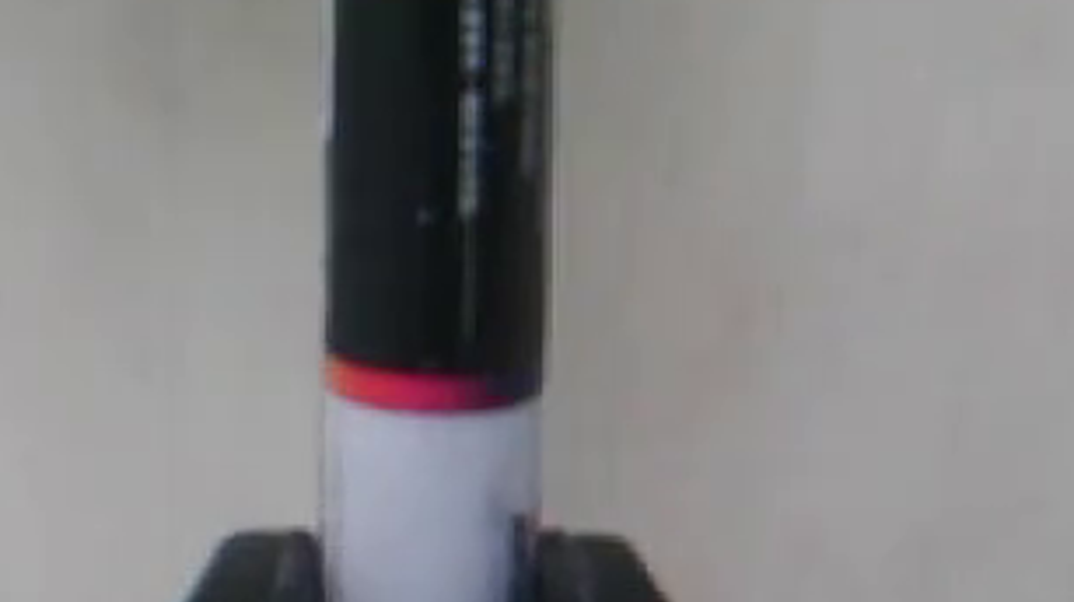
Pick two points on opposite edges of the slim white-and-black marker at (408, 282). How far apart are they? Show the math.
True size: about 1.3 cm
Endpoints: (331, 281), (544, 285)
Size in the image = sqrt((544 - 331)^2 + (285 - 281)^2) = 213 px
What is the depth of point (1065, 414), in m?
0.139
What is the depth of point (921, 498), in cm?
14.4
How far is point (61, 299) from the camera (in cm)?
17.4
